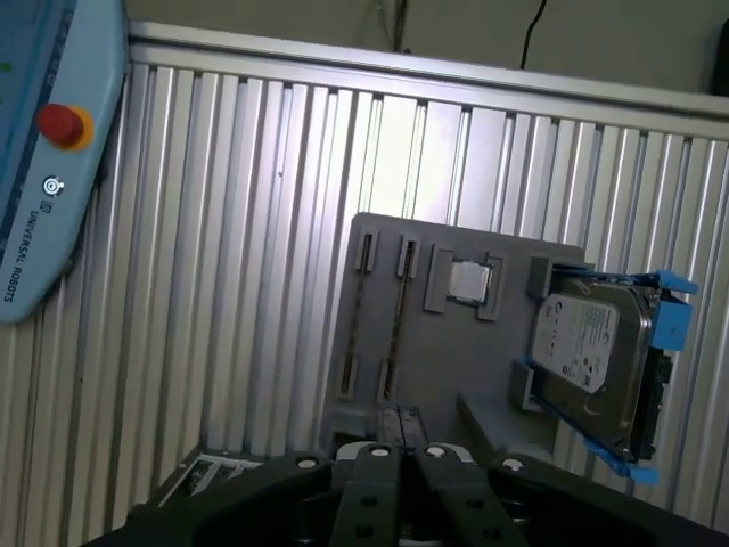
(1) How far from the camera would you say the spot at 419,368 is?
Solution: approx. 15.6 inches
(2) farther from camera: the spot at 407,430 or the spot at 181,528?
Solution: the spot at 407,430
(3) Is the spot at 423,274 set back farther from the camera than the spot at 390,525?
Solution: yes
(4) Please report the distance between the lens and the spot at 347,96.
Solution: approx. 15.4 inches
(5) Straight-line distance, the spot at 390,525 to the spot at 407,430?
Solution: approx. 2.2 inches
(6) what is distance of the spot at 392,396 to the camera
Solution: approx. 15.0 inches
